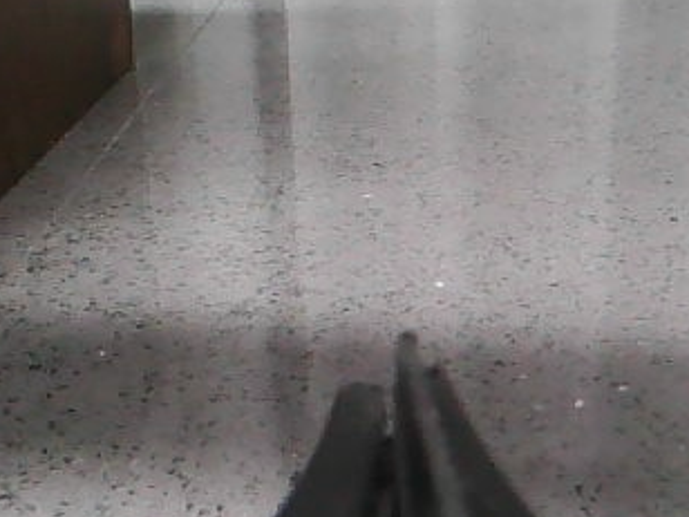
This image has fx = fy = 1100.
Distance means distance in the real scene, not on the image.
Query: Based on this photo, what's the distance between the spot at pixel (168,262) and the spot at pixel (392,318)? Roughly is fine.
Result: 89 mm
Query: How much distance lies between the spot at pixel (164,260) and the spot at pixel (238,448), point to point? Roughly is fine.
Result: 117 mm
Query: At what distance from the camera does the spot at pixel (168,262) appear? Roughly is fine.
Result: 392 mm
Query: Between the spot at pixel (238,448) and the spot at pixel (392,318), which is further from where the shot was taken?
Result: The spot at pixel (392,318)
